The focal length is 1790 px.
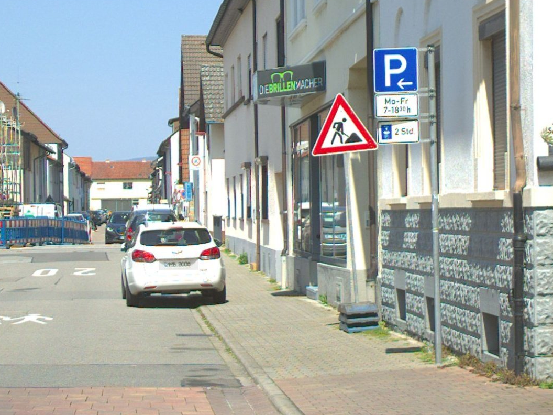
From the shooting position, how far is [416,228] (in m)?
21.2

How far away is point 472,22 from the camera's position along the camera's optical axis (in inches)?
690

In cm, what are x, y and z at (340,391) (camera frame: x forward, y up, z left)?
(1561, -159, -55)

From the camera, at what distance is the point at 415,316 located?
21.5 metres

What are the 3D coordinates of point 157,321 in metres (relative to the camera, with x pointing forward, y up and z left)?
(27.90, -1.76, 1.86)

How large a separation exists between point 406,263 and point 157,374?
4832 mm

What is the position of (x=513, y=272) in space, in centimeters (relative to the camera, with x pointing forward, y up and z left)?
(1552, -56, -204)

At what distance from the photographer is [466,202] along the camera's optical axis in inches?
701

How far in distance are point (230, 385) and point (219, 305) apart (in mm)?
14846

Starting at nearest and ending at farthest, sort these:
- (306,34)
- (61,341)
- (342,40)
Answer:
1. (61,341)
2. (342,40)
3. (306,34)

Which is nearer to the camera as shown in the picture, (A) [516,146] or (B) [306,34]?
(A) [516,146]

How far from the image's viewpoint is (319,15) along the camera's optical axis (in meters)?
33.6

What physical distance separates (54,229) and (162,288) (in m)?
36.4

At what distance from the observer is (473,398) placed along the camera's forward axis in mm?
14193

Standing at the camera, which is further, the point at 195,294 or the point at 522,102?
the point at 195,294

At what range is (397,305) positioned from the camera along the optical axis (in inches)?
897

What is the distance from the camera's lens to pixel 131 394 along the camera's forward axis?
15987 mm

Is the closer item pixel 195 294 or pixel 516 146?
pixel 516 146

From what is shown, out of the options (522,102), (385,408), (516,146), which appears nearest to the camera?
(385,408)

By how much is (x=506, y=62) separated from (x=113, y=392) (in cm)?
466

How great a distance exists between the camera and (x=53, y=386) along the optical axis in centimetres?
1660

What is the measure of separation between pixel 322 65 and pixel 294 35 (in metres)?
7.72

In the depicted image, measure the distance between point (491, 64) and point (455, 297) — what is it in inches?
87.8
